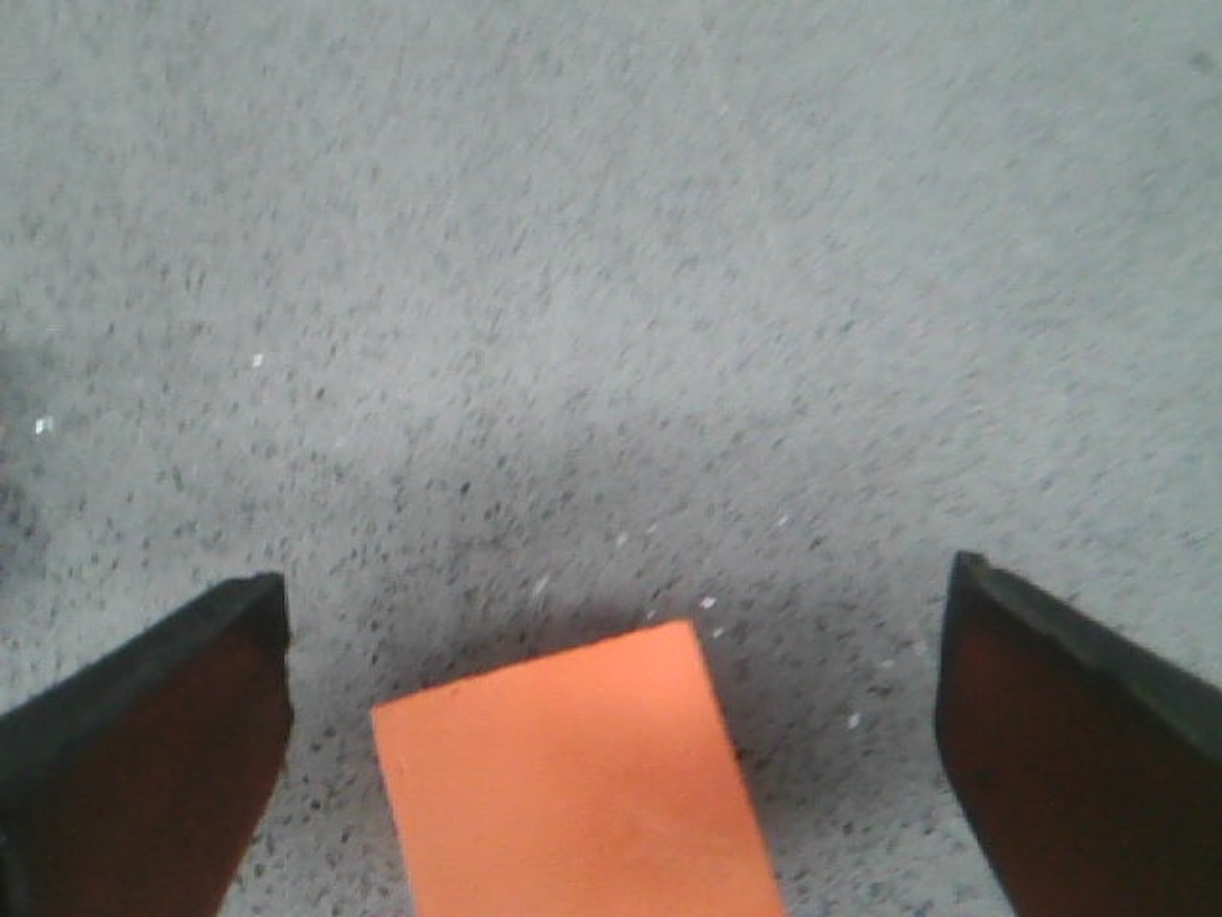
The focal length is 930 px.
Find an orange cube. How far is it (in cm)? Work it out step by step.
Pixel: (566, 784)
Edges: (405, 855), (735, 766)
Size in the image = sqrt((735 - 405)^2 + (855 - 766)^2) = 342 px
Physical size ≈ 5.7 cm
Distance = focal length * physical size / size in the image = 930 * 5.7 / 342 = 15.5 cm
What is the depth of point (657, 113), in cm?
31.2
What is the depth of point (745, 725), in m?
0.230
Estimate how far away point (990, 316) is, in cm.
29.8
